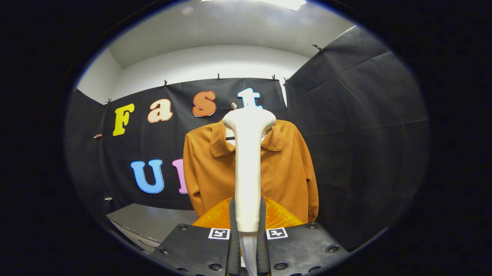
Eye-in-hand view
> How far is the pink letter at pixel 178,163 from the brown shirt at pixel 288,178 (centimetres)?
about 79.1 centimetres
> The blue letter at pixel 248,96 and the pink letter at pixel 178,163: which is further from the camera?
the blue letter
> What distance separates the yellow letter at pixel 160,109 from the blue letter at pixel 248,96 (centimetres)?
about 80.2 centimetres
